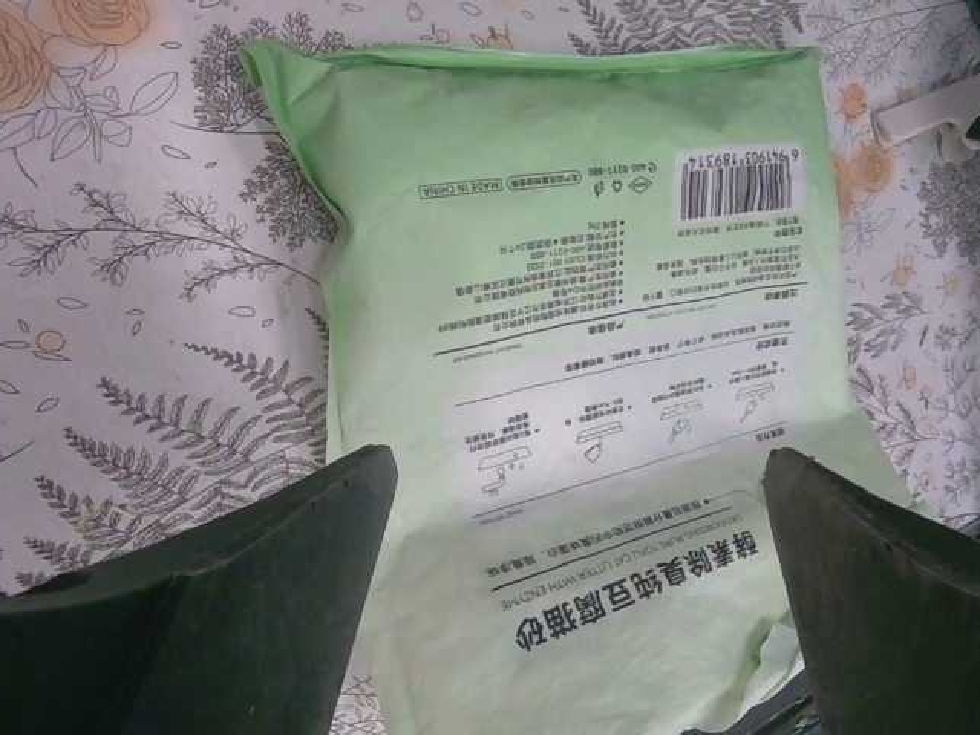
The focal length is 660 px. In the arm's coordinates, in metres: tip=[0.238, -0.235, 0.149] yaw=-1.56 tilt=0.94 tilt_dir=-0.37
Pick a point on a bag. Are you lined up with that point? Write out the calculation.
Bag: at (584, 284)
Where the gripper would land if it went straight down: (444, 415)
Gap right in the picture ≈ 0.056 m
Gap up in the picture ≈ 0.053 m
Picture right, in the arm's axes = (cos(yaw), sin(yaw)) = (cos(-1.56), sin(-1.56)) = (0.011, -1.000)
Picture up, in the arm's axes = (-sin(yaw), cos(yaw)) = (1.000, 0.011)
Move = gap right * picture right + gap up * picture up = 0.056 * (0.011, -1.000) + 0.053 * (1.000, 0.011) = (0.054, -0.055) m
Target = tip + move = (0.238, -0.235) + (0.054, -0.055) = (0.292, -0.290) m
Length of the move = sqrt(0.054^2 + (-0.055)^2) = 0.077 m
Lined up (within 0.02 m)? 0.077 >= 0.02, so no
